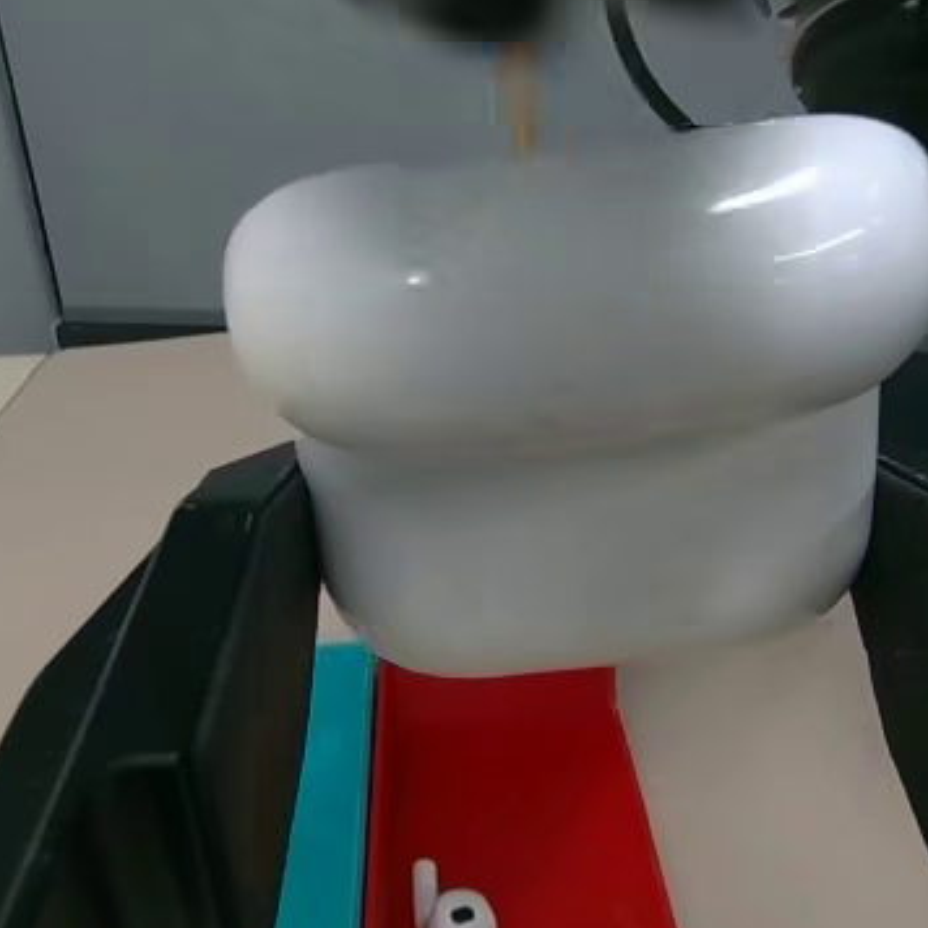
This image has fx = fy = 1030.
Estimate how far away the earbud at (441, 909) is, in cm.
25.8
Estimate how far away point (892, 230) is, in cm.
6.9
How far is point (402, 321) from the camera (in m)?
0.068
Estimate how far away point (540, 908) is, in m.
0.252
